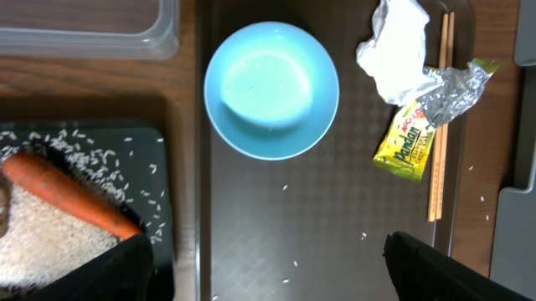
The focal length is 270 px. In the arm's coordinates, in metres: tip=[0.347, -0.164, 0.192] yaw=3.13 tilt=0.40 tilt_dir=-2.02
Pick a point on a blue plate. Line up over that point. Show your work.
Blue plate: at (272, 79)
Going straight down, the gripper lands at: (236, 164)
Gap right in the image ≈ 0.037 m
Gap up in the image ≈ 0.088 m
Image right, in the arm's axes = (cos(yaw), sin(yaw)) = (cos(3.13), sin(3.13)) = (-1.000, 0.012)
Image up, in the arm's axes = (-sin(yaw), cos(yaw)) = (-0.012, -1.000)
Move = gap right * image right + gap up * image up = 0.037 * (-1.000, 0.012) + 0.088 * (-0.012, -1.000) = (-0.038, -0.088) m
Goal = tip + move = (0.347, -0.164) + (-0.038, -0.088) = (0.309, -0.252) m
Length of the move = sqrt((-0.038)^2 + (-0.088)^2) = 0.096 m
Lined up before the move (within 0.02 m)? 0.096 >= 0.02, so no
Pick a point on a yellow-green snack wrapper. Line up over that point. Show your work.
Yellow-green snack wrapper: at (400, 157)
Going straight down, the gripper lands at: (236, 164)
Gap right in the image ≈ 0.184 m
Gap up in the image ≈ 0.006 m
Image right, in the arm's axes = (cos(yaw), sin(yaw)) = (cos(3.13), sin(3.13)) = (-1.000, 0.012)
Image up, in the arm's axes = (-sin(yaw), cos(yaw)) = (-0.012, -1.000)
Move = gap right * image right + gap up * image up = 0.184 * (-1.000, 0.012) + 0.006 * (-0.012, -1.000) = (-0.184, -0.004) m
Goal = tip + move = (0.347, -0.164) + (-0.184, -0.004) = (0.163, -0.168) m
Length of the move = sqrt((-0.184)^2 + (-0.004)^2) = 0.184 m
Lined up before the move (within 0.02 m)? 0.184 >= 0.02, so no
